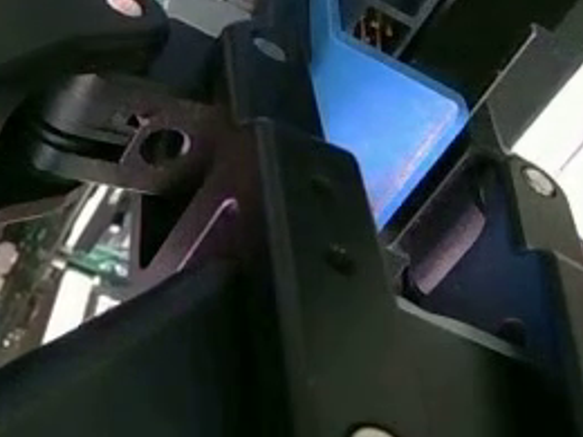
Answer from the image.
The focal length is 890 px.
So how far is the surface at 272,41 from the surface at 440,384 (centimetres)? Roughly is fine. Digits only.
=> 6
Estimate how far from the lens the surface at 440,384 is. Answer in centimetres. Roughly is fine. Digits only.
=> 9
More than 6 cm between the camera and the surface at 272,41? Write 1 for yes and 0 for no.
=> 1
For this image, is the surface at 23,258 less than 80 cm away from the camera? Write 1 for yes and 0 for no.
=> 1
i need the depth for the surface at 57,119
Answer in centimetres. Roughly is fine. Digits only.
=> 11
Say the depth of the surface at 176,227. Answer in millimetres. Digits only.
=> 111
